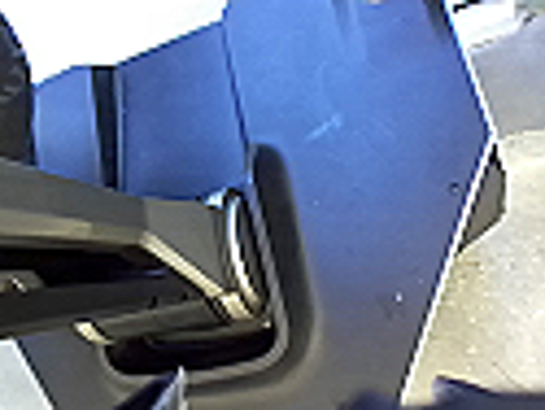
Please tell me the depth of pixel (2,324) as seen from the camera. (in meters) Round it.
0.16 m
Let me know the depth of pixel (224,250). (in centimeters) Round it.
32 cm
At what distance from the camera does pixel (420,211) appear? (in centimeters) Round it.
37 cm
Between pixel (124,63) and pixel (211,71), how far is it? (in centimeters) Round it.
15 cm
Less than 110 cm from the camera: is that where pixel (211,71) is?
yep
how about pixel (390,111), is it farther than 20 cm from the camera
yep
